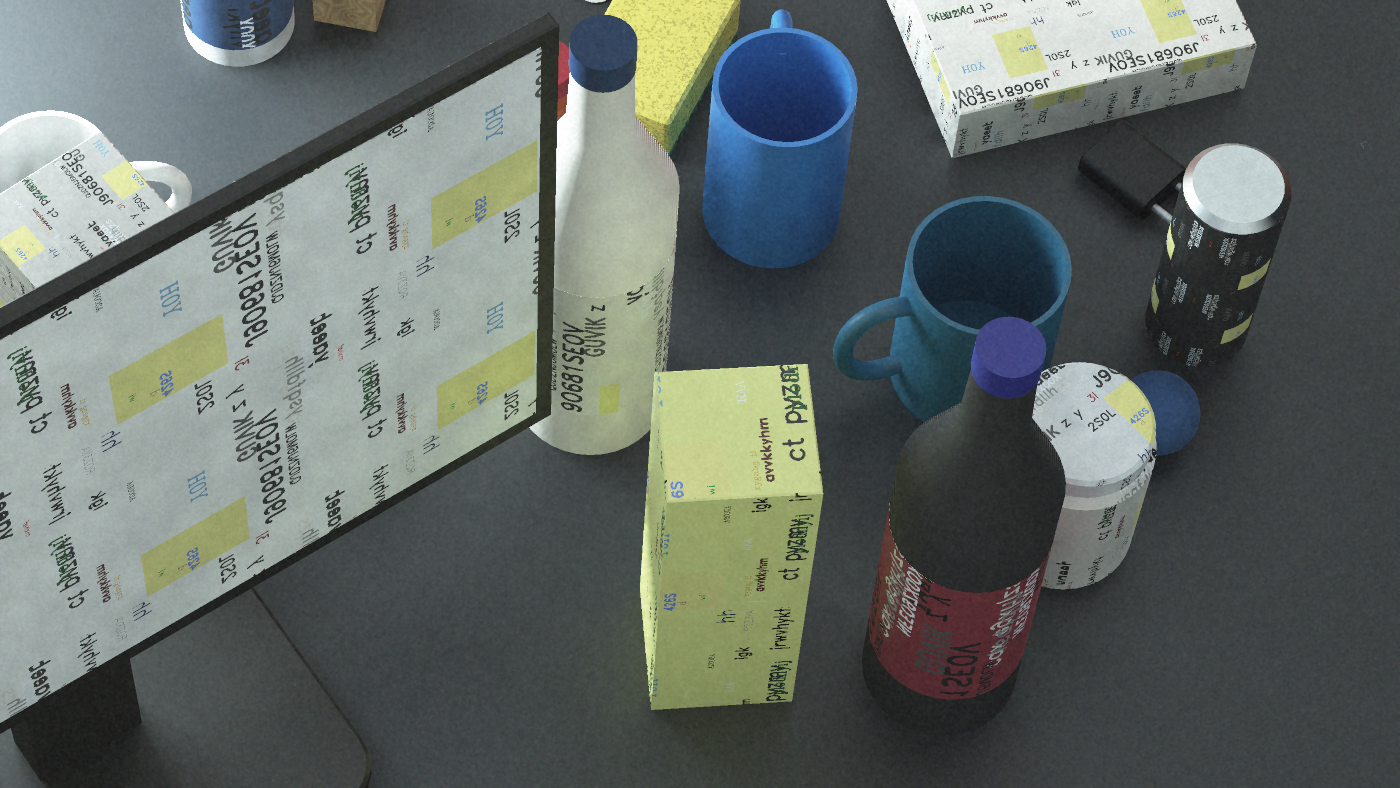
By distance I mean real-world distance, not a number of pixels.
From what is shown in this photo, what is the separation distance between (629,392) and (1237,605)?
0.319 metres

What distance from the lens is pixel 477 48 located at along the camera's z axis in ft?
6.634

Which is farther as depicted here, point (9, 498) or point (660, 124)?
point (660, 124)

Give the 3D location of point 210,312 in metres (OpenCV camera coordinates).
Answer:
(-0.198, -0.033, 1.529)

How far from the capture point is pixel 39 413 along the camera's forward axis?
150.8 cm

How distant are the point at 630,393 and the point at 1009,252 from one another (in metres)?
0.208

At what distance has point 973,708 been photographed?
5.935ft

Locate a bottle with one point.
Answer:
(966,545)

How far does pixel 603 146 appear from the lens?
1701mm

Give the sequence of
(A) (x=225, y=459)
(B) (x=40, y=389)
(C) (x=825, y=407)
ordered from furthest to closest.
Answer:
1. (C) (x=825, y=407)
2. (A) (x=225, y=459)
3. (B) (x=40, y=389)

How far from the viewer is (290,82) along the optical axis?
2.006 metres

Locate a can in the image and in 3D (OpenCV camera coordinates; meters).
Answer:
(1217, 254), at (0.252, -0.068, 1.846)

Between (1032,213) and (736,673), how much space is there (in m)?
0.274

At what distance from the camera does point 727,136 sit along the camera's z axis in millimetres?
1879

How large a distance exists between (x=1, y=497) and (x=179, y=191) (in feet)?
1.303

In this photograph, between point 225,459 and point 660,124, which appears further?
point 660,124

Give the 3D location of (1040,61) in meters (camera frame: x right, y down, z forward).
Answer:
(0.178, -0.174, 1.983)

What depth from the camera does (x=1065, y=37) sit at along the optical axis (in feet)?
6.535

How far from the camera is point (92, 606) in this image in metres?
1.660
